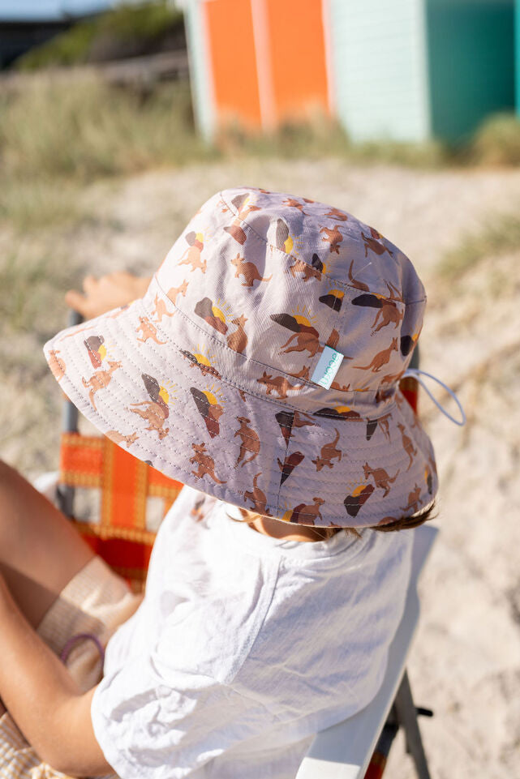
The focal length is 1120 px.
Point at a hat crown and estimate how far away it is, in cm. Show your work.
Location: (296, 293)
Endpoints: (182, 234), (410, 351)
Size in pixels = √((410 − 182)² + (351 − 234)²) = 256 px
Actual size ≈ 17.5 cm
Distance = focal length × actual size ÷ size in pixels = 1120 × 17.5 ÷ 256 = 76.6 cm
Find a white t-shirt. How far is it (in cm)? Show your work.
Location: (245, 648)
Endpoints: (99, 742), (410, 538)
Size in pixels = √((410 − 99)² + (742 − 538)²) = 372 px
Actual size ≈ 26.4 cm
Distance = focal length × actual size ÷ size in pixels = 1120 × 26.4 ÷ 372 = 79.5 cm
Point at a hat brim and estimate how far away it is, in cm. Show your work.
Location: (238, 425)
Endpoints: (47, 344), (427, 502)
Size in pixels = √((427 − 47)² + (502 − 344)²) = 412 px
Actual size ≈ 28.8 cm
Distance = focal length × actual size ÷ size in pixels = 1120 × 28.8 ÷ 412 = 78.3 cm
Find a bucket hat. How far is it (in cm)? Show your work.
Location: (265, 365)
Endpoints: (64, 330), (431, 443)
Size in pixels = √((431 − 64)² + (443 − 330)²) = 384 px
Actual size ≈ 26.6 cm
Distance = focal length × actual size ÷ size in pixels = 1120 × 26.6 ÷ 384 = 77.6 cm
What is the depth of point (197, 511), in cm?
92.0
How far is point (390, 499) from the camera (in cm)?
80.7
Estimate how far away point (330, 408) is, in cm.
78.5
